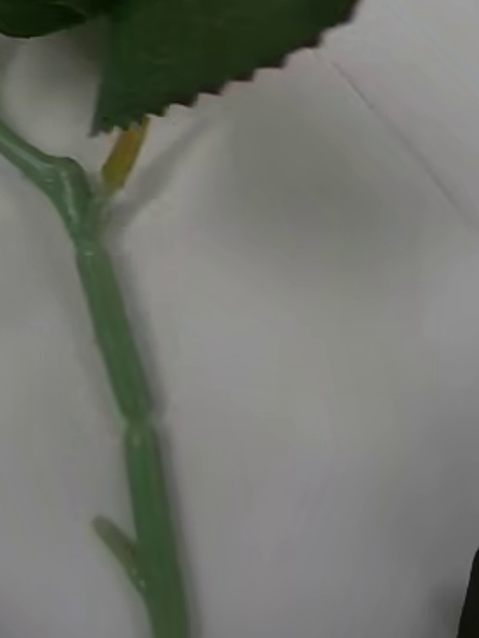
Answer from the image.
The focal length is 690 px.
**Question:** Taking 200 mm as the threshold, is the surface at (327,633) beyond it from the camera? Reply YES or NO.
**Answer:** NO

**Question:** Where along the depth axis is the surface at (378,623), counting from the camera? Answer in a sentence.
**Answer:** I'd estimate 116 mm.

**Question:** What's the distance to the surface at (217,348) from the camera position? Tell me briefly.
**Answer:** 116 mm.

**Question:** how far away is the surface at (354,418) from the camera in this shot
Answer in a sentence.
**Answer:** The surface at (354,418) sits about 117 mm away.

**Question:** Looking at this photo, is the surface at (207,11) or the surface at (409,266) farther from where the picture was taken? Answer in a sentence.
**Answer:** The farther one is the surface at (409,266).

**Question:** distance from camera to the surface at (95,296)? Tell me briefly.
**Answer:** About 113 mm.

